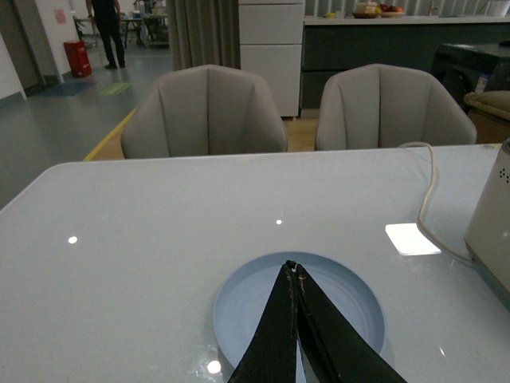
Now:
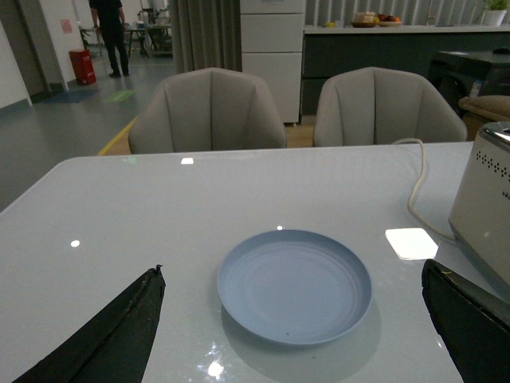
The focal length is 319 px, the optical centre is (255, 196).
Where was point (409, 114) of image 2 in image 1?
[416, 114]
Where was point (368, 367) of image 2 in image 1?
out of view
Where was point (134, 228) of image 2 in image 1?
[124, 246]
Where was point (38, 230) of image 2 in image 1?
[21, 249]
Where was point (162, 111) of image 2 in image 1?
[156, 111]
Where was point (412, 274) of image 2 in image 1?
[425, 302]
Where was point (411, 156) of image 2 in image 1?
[419, 162]
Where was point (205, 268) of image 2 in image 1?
[200, 295]
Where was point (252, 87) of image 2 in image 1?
[250, 85]
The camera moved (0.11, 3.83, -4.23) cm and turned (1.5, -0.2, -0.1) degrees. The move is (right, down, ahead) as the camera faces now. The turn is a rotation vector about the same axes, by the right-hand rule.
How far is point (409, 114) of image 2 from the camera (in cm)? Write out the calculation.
Same point in image 1: (416, 114)
Lens distortion: small
With the camera's turn undone = (416, 114) rotated by (-1.5, 0.2, 0.1) degrees = (417, 123)
Shift in y = 123 - 114 = 9 px, too small to triangulate
Estimated depth ≈ 100.8 cm
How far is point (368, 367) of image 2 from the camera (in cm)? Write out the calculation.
Same point in image 1: out of view, so can't triangulate
Estimated depth ≈ 33.1 cm
